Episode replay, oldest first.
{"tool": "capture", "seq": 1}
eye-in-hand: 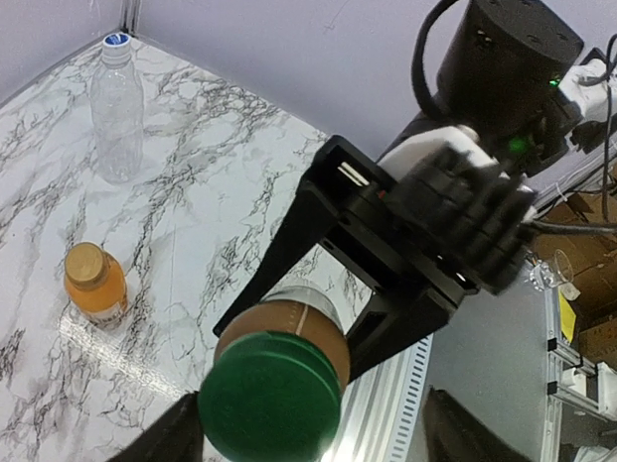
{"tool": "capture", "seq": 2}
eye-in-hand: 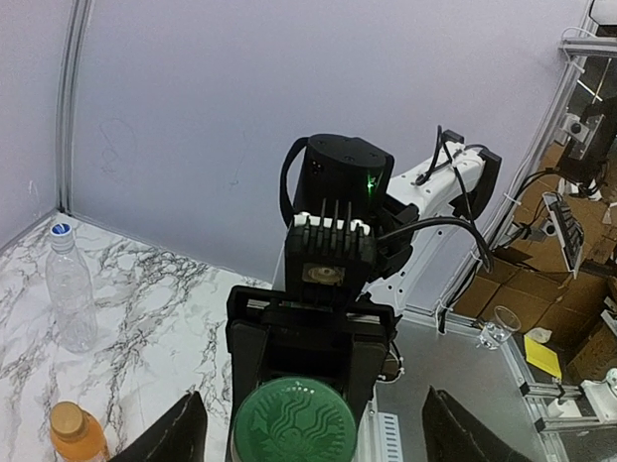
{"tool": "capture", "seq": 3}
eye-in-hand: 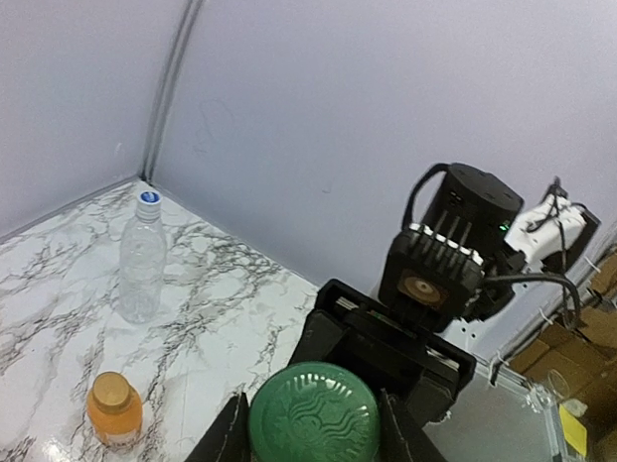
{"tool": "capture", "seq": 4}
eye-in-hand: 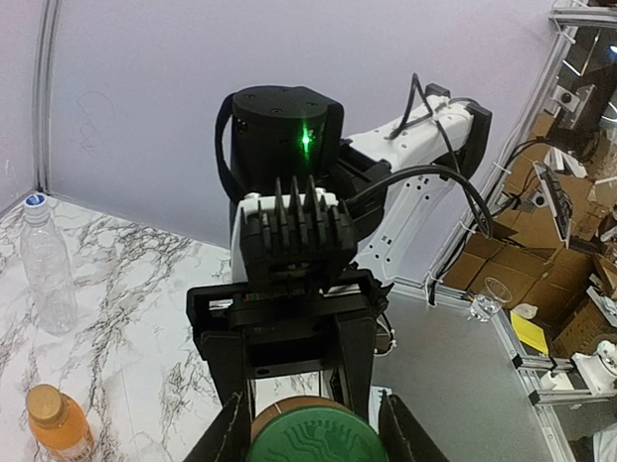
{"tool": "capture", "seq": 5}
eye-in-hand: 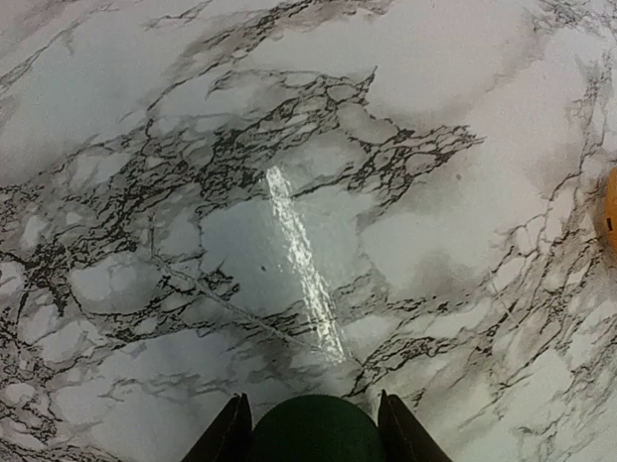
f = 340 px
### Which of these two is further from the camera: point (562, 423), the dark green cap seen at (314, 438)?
Point (562, 423).

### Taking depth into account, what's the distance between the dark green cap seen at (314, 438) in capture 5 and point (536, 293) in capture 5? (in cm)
11.4 cm.

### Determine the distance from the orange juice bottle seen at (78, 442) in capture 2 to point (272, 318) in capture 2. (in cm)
27.9 cm.

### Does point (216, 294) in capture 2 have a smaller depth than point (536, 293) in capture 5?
No.

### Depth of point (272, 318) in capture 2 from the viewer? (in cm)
17.7 cm.

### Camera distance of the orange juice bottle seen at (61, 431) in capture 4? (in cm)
21.9 cm.

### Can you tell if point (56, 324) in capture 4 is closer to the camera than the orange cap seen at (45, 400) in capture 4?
No.

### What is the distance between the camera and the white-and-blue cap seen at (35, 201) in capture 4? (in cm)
29.5 cm.

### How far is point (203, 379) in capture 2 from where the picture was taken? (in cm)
46.6 cm.

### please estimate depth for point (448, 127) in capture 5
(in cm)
13.4 cm.

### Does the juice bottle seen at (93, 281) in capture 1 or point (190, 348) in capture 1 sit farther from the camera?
Point (190, 348) in capture 1.

